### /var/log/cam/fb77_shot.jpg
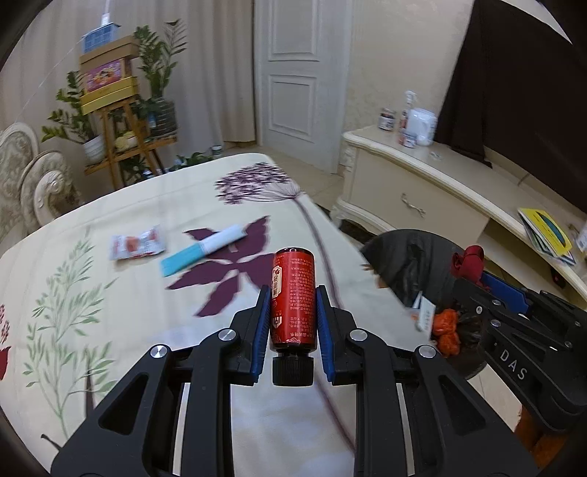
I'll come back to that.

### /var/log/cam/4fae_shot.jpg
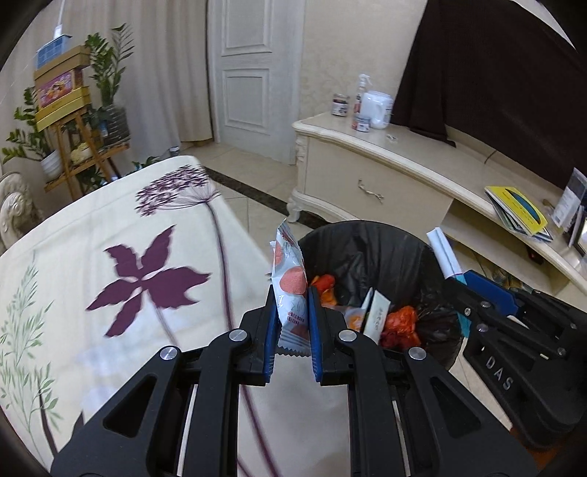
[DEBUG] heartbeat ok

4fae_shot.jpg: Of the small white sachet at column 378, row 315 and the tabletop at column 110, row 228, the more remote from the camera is the small white sachet.
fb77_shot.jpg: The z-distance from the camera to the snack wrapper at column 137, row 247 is 20.3 centimeters.
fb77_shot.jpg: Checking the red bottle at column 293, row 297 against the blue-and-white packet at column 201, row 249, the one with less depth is the red bottle.
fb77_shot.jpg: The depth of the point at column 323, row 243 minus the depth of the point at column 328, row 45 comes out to -85.0 centimeters.
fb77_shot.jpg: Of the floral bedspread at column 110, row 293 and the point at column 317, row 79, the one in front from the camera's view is the floral bedspread at column 110, row 293.
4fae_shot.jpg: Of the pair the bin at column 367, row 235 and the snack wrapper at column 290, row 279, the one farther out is the bin.
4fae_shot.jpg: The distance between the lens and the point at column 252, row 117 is 157.7 centimeters.
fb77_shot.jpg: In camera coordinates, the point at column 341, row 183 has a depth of 156.3 centimeters.
